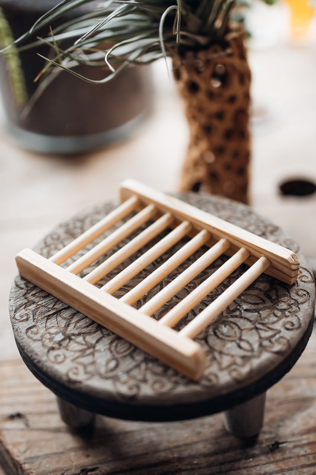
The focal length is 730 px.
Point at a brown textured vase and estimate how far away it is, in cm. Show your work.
Pixel: (217, 116)
Edge pixels: (220, 195), (231, 27)
Size in pixels = sqrt((231 - 220)^2 + (195 - 27)^2) = 168 px
True size ≈ 10.8 cm
Distance = focal length * true size / size in pixels = 730 * 10.8 / 168 = 46.9 cm
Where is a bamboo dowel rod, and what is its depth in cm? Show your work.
Pixel: (130, 248)
Edge pixels: (87, 281), (172, 216)
Size in pixels = sqrt((172 - 87)^2 + (281 - 216)^2) = 107 px
True size ≈ 5.5 cm
Distance = focal length * true size / size in pixels = 730 * 5.5 / 107 = 37.5 cm
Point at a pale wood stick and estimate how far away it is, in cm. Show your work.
Pixel: (114, 314)
Edge pixels: (16, 257), (203, 368)
Size in pixels = sqrt((203 - 16)^2 + (368 - 257)^2) = 217 px
True size ≈ 9.9 cm
Distance = focal length * true size / size in pixels = 730 * 9.9 / 217 = 33.3 cm
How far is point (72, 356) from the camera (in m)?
0.330
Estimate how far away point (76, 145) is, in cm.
62.5
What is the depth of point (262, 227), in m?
0.388
